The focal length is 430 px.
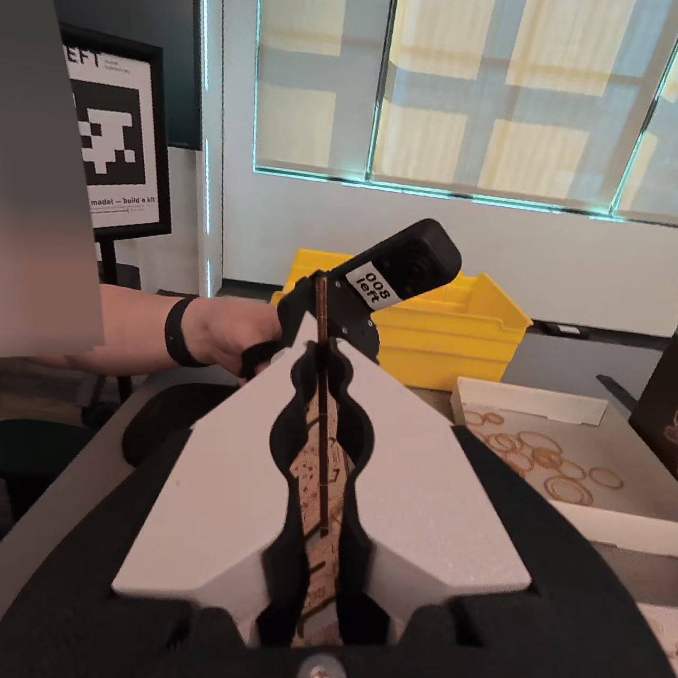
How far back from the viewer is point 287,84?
2619 mm

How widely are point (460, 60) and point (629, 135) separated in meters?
1.09

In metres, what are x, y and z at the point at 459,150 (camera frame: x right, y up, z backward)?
(0.719, 1.092, -2.731)

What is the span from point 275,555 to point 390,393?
5.1cm

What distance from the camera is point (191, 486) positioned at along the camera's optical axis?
78mm

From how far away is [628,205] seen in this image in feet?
9.28

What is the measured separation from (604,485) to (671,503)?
4.9 cm

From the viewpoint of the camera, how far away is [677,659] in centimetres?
24.0

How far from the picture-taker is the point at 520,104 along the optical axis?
8.670 feet

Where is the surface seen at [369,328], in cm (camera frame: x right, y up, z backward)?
(2.4, 0.5, -33.5)

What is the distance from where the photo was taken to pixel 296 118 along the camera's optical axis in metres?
2.68

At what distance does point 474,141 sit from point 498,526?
2.99 metres

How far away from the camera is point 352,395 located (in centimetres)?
10.6

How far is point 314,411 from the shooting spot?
0.522 ft

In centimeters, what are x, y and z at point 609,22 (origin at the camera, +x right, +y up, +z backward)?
(142.2, 163.4, -250.3)

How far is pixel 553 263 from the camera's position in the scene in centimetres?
288.5

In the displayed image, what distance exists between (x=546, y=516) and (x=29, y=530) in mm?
333
